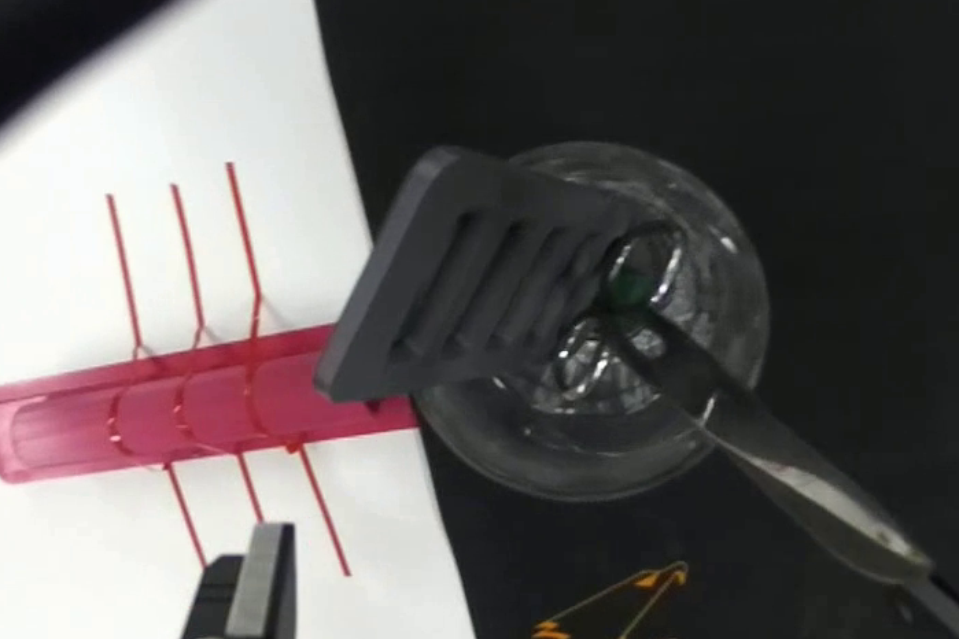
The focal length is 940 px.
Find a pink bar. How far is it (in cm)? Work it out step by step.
Location: (221, 398)
Endpoints: (186, 353), (202, 457)
Size in the image = √((202 - 186)² + (457 - 353)²) = 105 px
True size ≈ 4.2 cm
Depth = focal length × true size / size in the image = 940 × 4.2 / 105 = 37.6 cm
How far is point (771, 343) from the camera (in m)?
0.31
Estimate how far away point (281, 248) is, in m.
0.35
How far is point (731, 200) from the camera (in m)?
0.30
